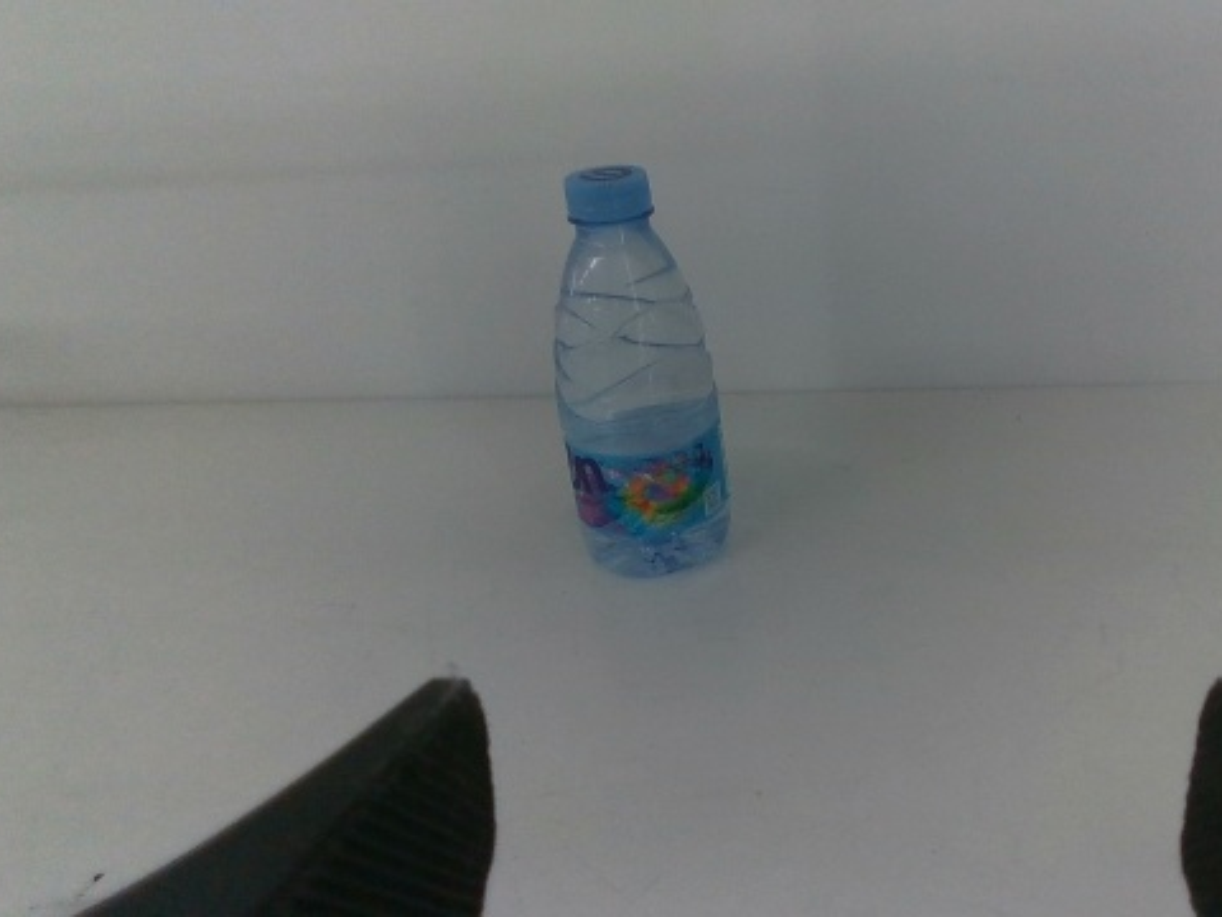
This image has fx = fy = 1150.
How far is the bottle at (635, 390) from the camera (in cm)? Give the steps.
True size ~ 16.4 cm
Edges: (597, 170), (667, 572)
Size in pixels = sqrt((667 - 597)**2 + (572 - 170)**2) = 408 px
Distance from the camera = focal length * true size / size in pixels = 1150 * 16.4 / 408 = 46.2 cm
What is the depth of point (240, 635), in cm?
46.7
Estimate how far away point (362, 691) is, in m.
0.427
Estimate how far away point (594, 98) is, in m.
0.592
